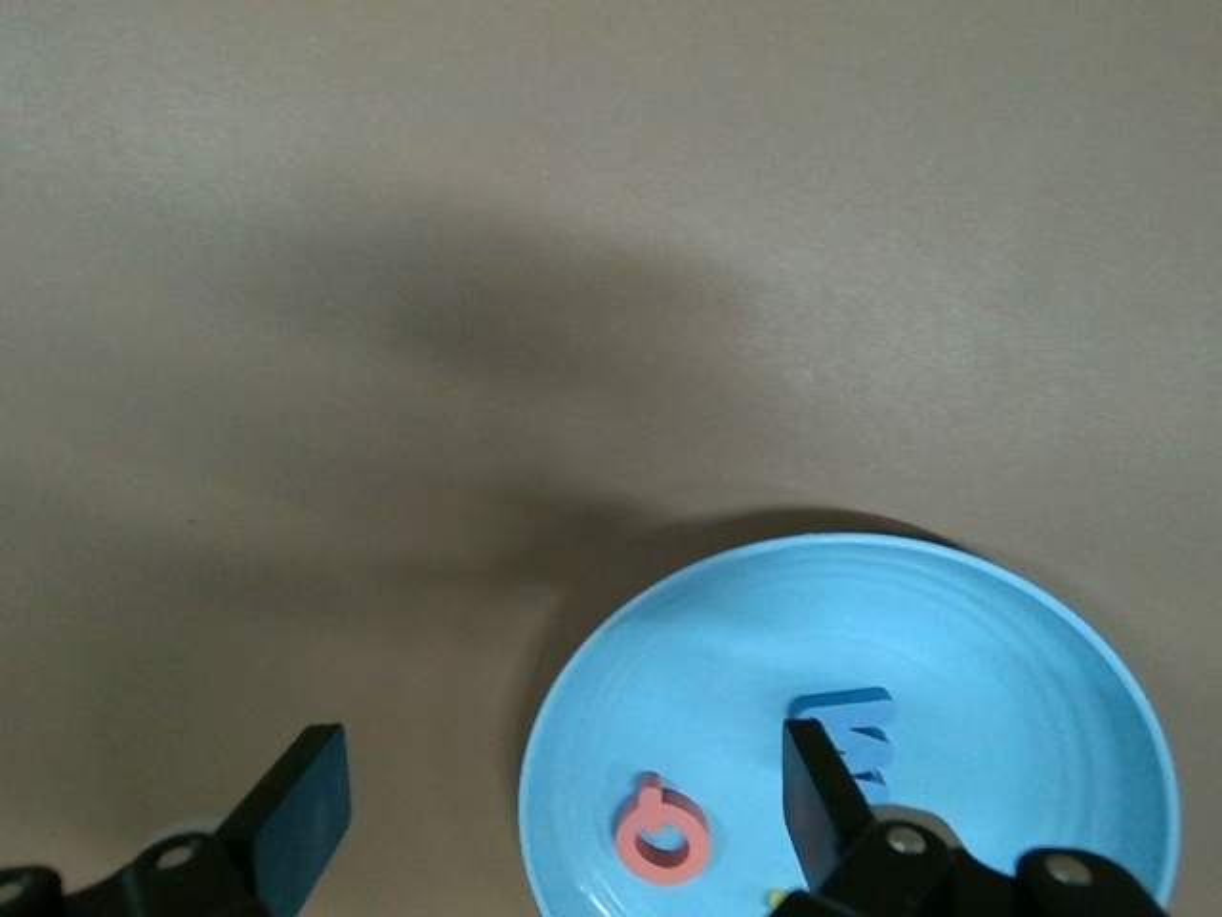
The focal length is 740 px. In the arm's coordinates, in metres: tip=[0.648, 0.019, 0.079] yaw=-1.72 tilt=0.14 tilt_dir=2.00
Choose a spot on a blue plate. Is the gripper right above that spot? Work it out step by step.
Blue plate: at (995, 631)
Going straight down, the gripper lands at: (600, 625)
Offset right in the picture ≈ 0.120 m
Offset up in the picture ≈ -0.004 m
Picture right, in the arm's axes = (cos(yaw), sin(yaw)) = (cos(-1.72), sin(-1.72)) = (-0.149, -0.989)
Picture up, in the arm's axes = (-sin(yaw), cos(yaw)) = (0.989, -0.149)
Move = offset right * picture right + offset up * picture up = 0.120 * (-0.149, -0.989) + (-0.004) * (0.989, -0.149) = (-0.022, -0.118) m
Goal = tip + move = (0.648, 0.019) + (-0.022, -0.118) = (0.626, -0.099) m
Distance to move = sqrt((-0.022)^2 + (-0.118)^2) = 0.120 m
Lined up (within 0.02 m)? 0.120 >= 0.02, so no
